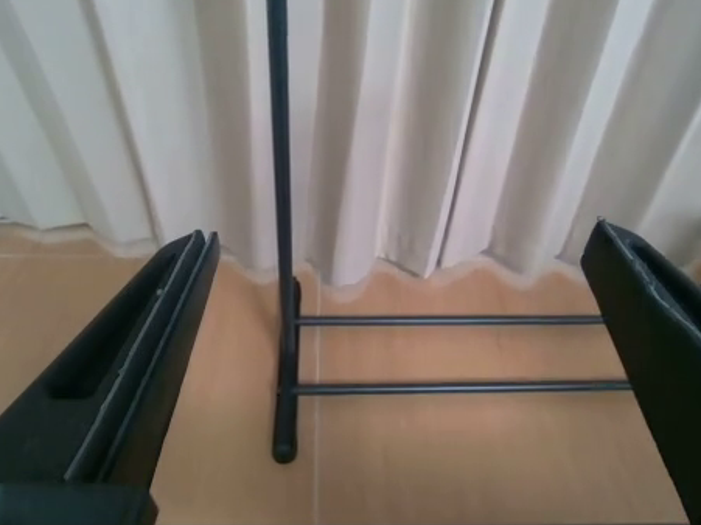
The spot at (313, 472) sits 840 mm from the camera.
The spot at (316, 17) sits 805 mm from the camera.
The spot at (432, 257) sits 1118 mm from the camera.
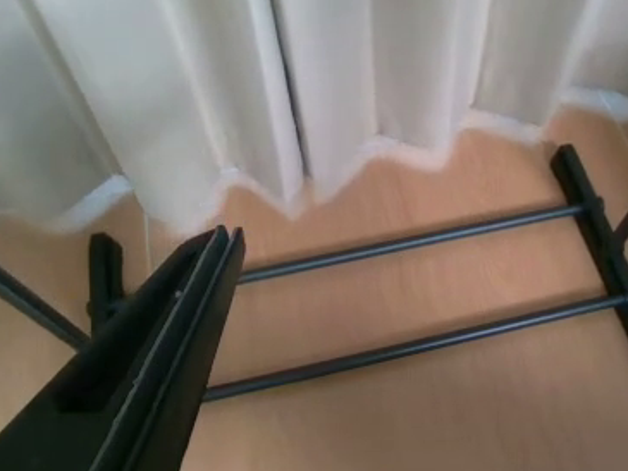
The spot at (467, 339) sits 786 mm from the camera.
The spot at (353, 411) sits 766 mm from the camera.
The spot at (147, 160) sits 808 mm from the camera.
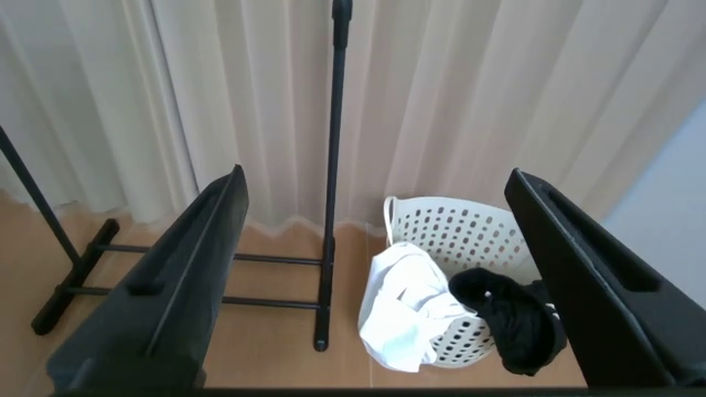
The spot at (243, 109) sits 1021 mm from the camera.
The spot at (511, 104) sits 1023 mm from the camera.
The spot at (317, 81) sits 962 mm from the camera.
